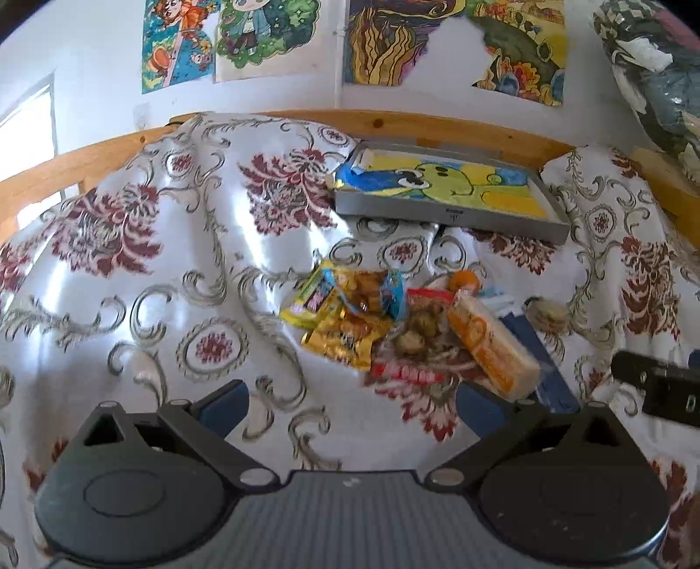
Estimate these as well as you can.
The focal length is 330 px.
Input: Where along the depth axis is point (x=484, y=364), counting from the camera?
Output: 26.7 centimeters
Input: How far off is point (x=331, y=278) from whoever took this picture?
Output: 34.8 centimeters
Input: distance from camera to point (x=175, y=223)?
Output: 36.2 centimeters
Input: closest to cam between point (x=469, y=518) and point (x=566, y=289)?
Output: point (x=469, y=518)
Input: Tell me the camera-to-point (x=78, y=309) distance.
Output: 20.5 centimeters
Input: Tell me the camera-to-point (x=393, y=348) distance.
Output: 31.1 centimeters
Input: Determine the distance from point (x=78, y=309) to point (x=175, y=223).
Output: 19.1 centimeters
